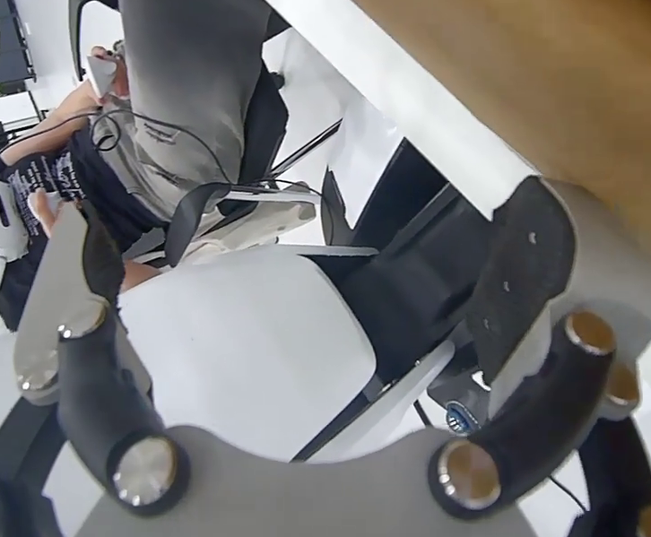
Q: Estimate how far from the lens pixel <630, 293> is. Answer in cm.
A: That's 7.9 cm.
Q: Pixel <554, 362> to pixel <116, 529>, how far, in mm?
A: Roughly 66 mm.
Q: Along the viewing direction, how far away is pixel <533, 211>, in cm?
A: Depth: 9.2 cm.
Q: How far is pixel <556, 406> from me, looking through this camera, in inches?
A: Maybe 2.7 in.
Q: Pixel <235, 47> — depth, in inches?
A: 22.4 in from the camera.
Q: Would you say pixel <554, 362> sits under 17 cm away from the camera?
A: Yes.
